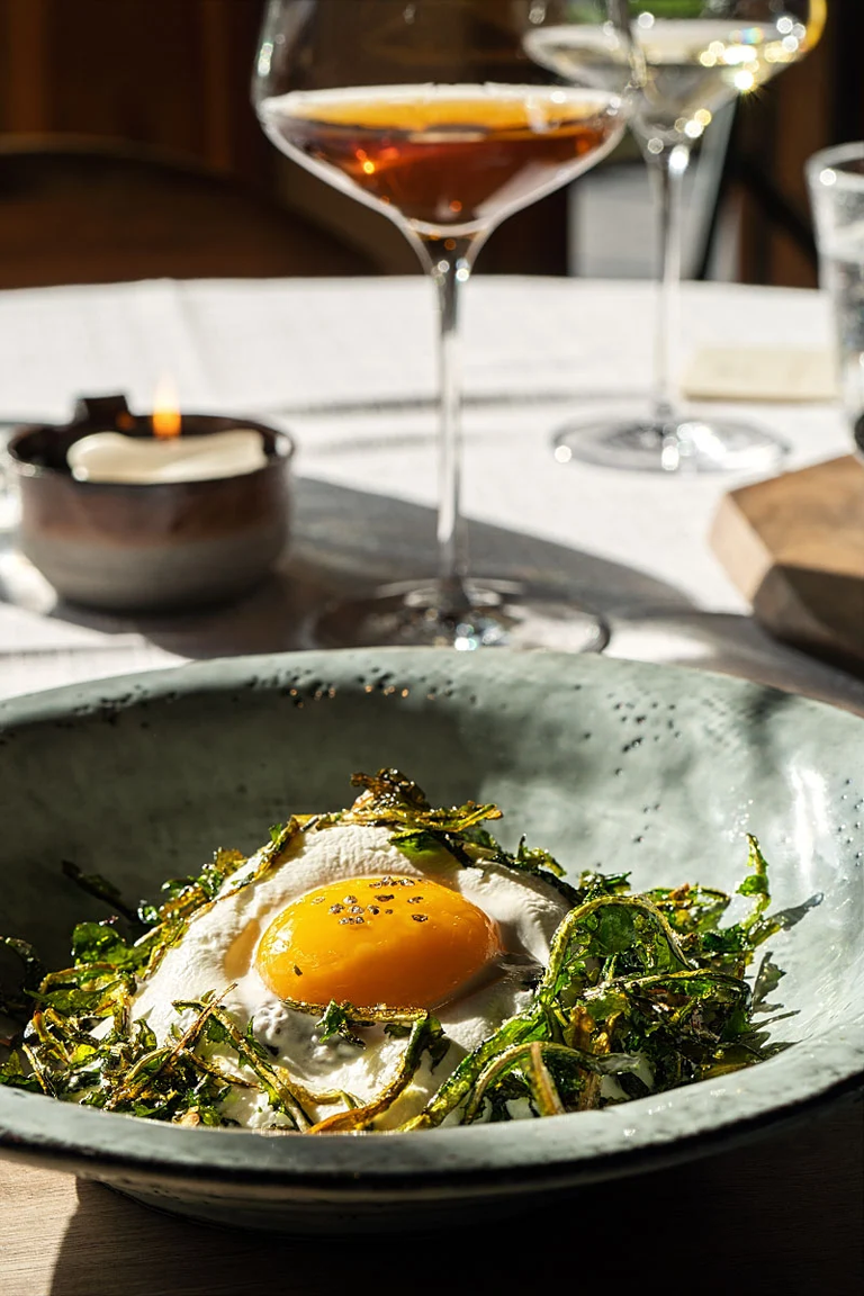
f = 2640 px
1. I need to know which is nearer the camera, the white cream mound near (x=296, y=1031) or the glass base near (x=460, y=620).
The nearer one is the white cream mound.
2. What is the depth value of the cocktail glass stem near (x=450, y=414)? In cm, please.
Looks like 68.9cm.
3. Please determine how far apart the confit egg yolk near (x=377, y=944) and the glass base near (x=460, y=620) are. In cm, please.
Around 20.7cm.
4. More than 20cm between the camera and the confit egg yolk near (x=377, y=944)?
Yes
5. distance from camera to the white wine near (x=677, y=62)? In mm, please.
Estimated at 795mm.
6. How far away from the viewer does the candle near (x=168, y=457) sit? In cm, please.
Approximately 68.8cm.
